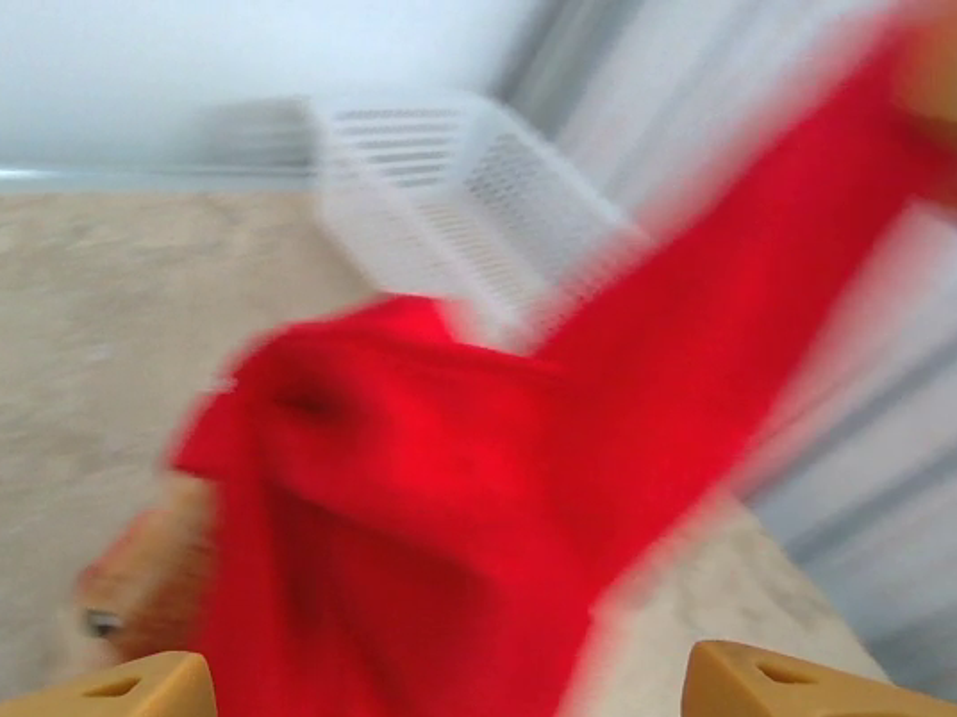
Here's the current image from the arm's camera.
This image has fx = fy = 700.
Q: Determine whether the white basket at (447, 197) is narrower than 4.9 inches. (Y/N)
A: N
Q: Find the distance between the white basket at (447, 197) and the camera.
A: 74.6 centimeters
